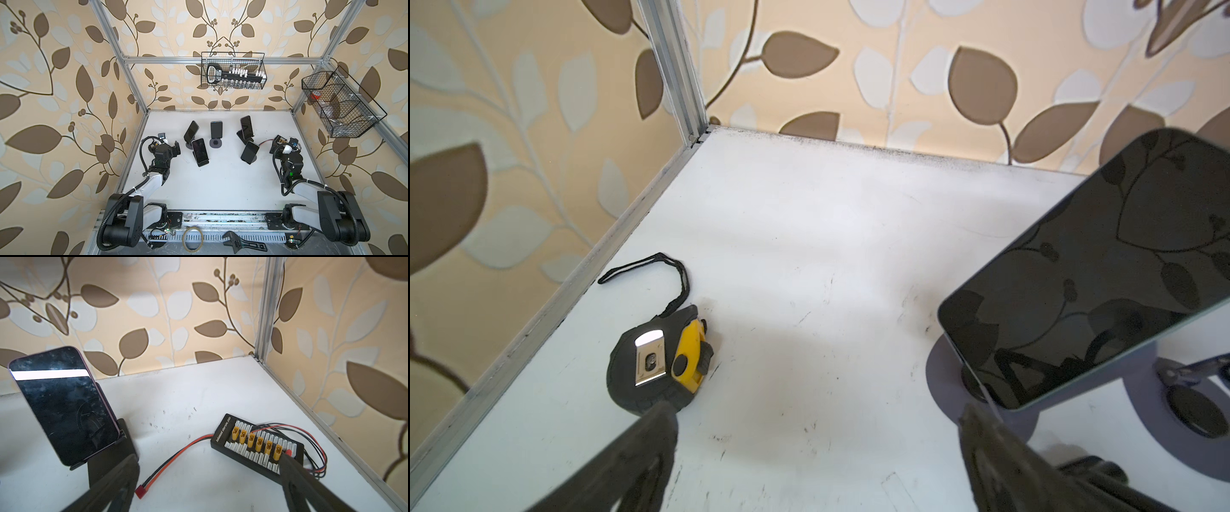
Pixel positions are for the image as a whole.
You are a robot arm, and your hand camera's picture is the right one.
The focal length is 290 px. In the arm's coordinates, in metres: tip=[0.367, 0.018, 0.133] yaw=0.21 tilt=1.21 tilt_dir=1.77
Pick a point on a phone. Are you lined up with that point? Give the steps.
Phone: at (1102, 274)
Spot straight below the gripper: (808, 479)
Gap right in the image ≈ 0.143 m
Gap up in the image ≈ 0.064 m
Image right, in the arm's axes = (cos(yaw), sin(yaw)) = (cos(0.21), sin(0.21)) = (0.978, 0.208)
Image up, in the arm's axes = (-sin(yaw), cos(yaw)) = (-0.208, 0.978)
Move = gap right × image right + gap up × image up = 0.143 × (0.978, 0.208) + 0.064 × (-0.208, 0.978) = (0.127, 0.092) m
Goal = tip + move = (0.367, 0.018) + (0.127, 0.092) = (0.494, 0.110) m
Length of the move = √(0.127² + 0.092²) = 0.157 m
Lined up (within 0.02 m)? 0.157 ≥ 0.02, so no
